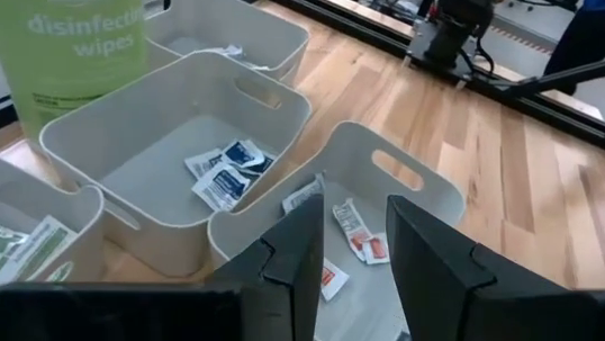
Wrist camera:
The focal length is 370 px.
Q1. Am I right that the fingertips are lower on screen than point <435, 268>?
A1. No.

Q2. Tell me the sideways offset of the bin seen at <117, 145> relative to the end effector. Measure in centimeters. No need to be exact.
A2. Left 20 cm.

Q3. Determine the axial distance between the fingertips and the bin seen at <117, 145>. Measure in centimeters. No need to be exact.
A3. 22 cm.

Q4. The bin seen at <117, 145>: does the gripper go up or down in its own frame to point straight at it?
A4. Down.

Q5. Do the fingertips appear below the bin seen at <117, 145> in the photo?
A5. Yes.

